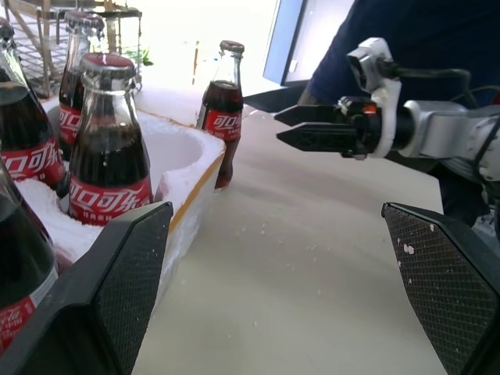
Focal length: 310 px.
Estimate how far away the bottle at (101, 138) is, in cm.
18.7
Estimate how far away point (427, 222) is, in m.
0.078
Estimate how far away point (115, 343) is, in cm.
6.2
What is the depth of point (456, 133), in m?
0.310
